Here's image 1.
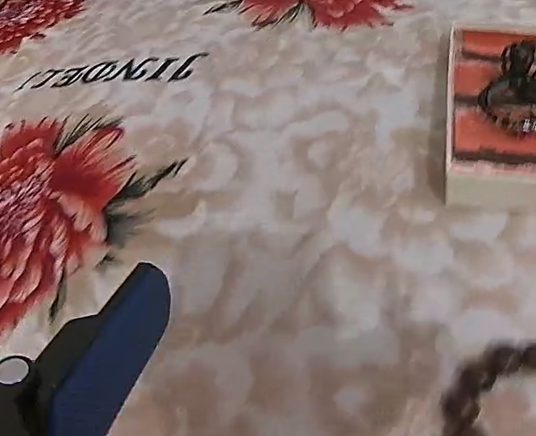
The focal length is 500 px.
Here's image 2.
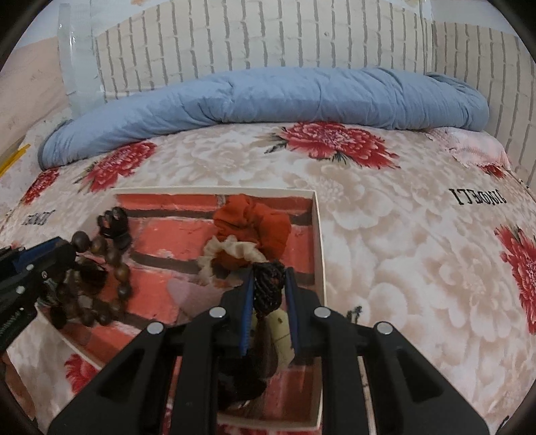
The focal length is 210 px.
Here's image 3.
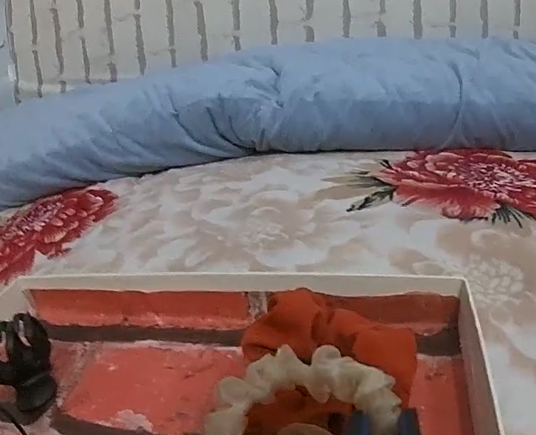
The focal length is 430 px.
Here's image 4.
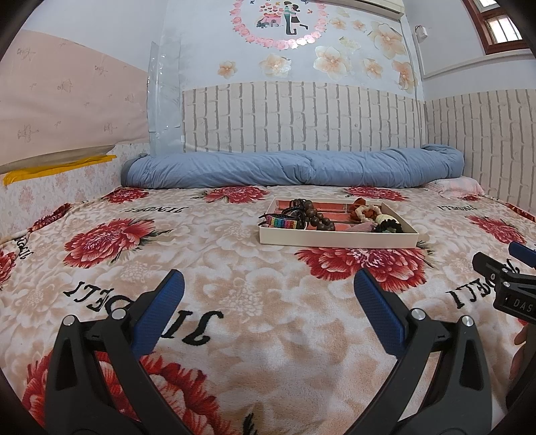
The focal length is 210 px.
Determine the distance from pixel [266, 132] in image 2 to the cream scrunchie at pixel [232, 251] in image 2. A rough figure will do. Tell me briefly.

I get 396mm.

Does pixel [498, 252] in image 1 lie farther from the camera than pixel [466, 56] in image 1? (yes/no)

No.

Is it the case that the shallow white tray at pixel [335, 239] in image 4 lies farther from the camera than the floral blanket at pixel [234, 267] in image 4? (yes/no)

Yes.

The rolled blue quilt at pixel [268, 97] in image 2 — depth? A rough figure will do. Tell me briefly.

That's 487mm.

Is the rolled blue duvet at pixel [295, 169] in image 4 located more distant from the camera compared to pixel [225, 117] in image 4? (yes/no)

No.

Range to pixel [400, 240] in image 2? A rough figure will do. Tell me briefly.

209mm or so.

